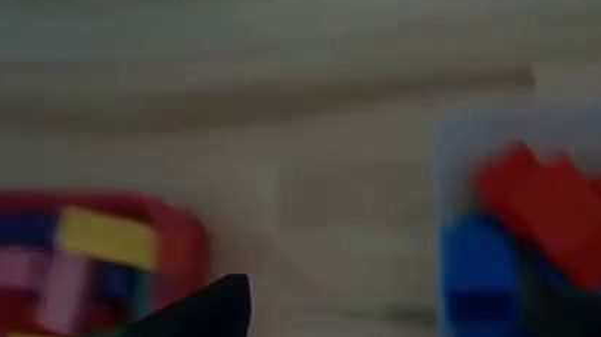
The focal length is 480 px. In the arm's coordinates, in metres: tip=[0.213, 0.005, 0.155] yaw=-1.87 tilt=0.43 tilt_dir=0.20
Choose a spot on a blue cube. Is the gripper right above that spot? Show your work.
Blue cube: pixel (479, 277)
Going straight down, the gripper lands at: (437, 250)
Offset right in the image ≈ 0.022 m
Offset up in the image ≈ -0.009 m
Image right, in the arm's axes = (cos(yaw), sin(yaw)) = (cos(-1.87), sin(-1.87)) = (-0.295, -0.956)
Image up, in the arm's axes = (-sin(yaw), cos(yaw)) = (0.956, -0.295)
Move = offset right × image right + offset up × image up = 0.022 × (-0.295, -0.956) + (-0.009) × (0.956, -0.295) = (-0.015, -0.018) m
Goal = tip + move = (0.213, 0.005) + (-0.015, -0.018) = (0.198, -0.013) m
Length of the move = √((-0.015)² + (-0.018)²) = 0.023 m
Lined up (within 0.02 m)? 0.023 ≥ 0.02, so no
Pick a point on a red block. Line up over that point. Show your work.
Red block: pixel (500, 177)
Going straight down, the gripper lands at: (437, 250)
Offset right in the image ≈ 0.032 m
Offset up in the image ≈ 0.039 m
Image right, in the arm's axes = (cos(yaw), sin(yaw)) = (cos(-1.87), sin(-1.87)) = (-0.295, -0.956)
Image up, in the arm's axes = (-sin(yaw), cos(yaw)) = (0.956, -0.295)
Move = offset right × image right + offset up × image up = 0.032 × (-0.295, -0.956) + 0.039 × (0.956, -0.295) = (0.028, -0.042) m
Goal = tip + move = (0.213, 0.005) + (0.028, -0.042) = (0.241, -0.037) m
Length of the move = √(0.028² + (-0.042)²) = 0.050 m
Lined up before moving (within 0.02 m)? 0.050 ≥ 0.02, so no
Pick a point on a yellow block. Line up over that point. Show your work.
Yellow block: pixel (112, 239)
Going straight down, the gripper lands at: (437, 250)
Offset right in the image ≈ -0.183 m
Offset up in the image ≈ 0.005 m
Image right, in the arm's axes = (cos(yaw), sin(yaw)) = (cos(-1.87), sin(-1.87)) = (-0.295, -0.956)
Image up, in the arm's axes = (-sin(yaw), cos(yaw)) = (0.956, -0.295)
Move = offset right × image right + offset up × image up = -0.183 × (-0.295, -0.956) + 0.005 × (0.956, -0.295) = (0.059, 0.173) m
Goal = tip + move = (0.213, 0.005) + (0.059, 0.173) = (0.272, 0.178) m
Length of the move = √(0.059² + 0.173²) = 0.183 m
Lined up before moving (within 0.02 m)? 0.183 ≥ 0.02, so no
